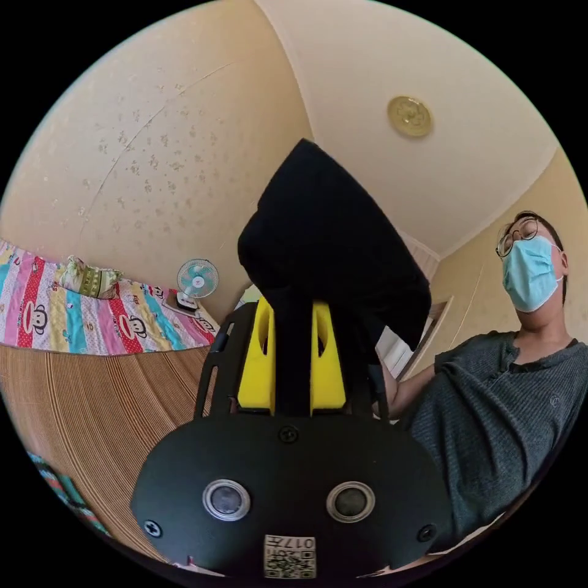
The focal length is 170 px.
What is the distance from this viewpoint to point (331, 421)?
49 mm

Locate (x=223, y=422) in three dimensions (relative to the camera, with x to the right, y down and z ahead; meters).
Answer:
(-0.025, 0.042, 0.047)

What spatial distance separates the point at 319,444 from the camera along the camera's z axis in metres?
0.042

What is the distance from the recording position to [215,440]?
41 mm

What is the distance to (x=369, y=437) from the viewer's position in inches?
1.69

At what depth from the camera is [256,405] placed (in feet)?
0.194

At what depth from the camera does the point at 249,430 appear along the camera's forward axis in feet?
0.150

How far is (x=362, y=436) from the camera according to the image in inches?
1.71

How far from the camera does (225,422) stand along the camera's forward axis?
47mm

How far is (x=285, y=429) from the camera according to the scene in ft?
0.155
